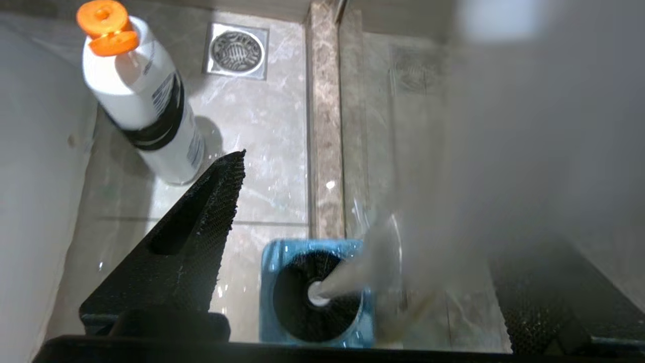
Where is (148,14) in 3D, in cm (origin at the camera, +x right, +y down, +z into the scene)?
(-28.2, -27.5, 52.1)

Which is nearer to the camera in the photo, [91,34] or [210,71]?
[91,34]

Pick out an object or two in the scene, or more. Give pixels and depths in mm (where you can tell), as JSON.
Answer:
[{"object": "blue holder", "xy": [272, 262], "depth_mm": 292}, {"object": "toilet brush", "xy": [342, 282]}]

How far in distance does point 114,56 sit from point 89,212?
0.957 feet

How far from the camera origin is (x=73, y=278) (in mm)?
396

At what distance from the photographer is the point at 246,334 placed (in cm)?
42.6

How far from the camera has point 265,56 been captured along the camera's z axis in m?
0.552

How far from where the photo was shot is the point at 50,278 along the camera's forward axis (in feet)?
1.231

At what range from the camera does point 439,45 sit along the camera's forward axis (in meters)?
0.614

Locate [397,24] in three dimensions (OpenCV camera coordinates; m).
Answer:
(0.131, -0.281, 0.566)

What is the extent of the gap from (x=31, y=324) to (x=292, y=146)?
382 mm

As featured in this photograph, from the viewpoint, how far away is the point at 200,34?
533 millimetres

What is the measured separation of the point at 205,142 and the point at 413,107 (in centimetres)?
34.7

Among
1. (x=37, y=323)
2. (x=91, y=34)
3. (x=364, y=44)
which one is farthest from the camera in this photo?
(x=364, y=44)

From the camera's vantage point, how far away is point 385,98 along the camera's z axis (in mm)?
558

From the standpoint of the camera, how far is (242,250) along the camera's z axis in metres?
0.452

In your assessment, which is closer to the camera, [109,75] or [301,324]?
[109,75]

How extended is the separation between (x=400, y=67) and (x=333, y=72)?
146 millimetres
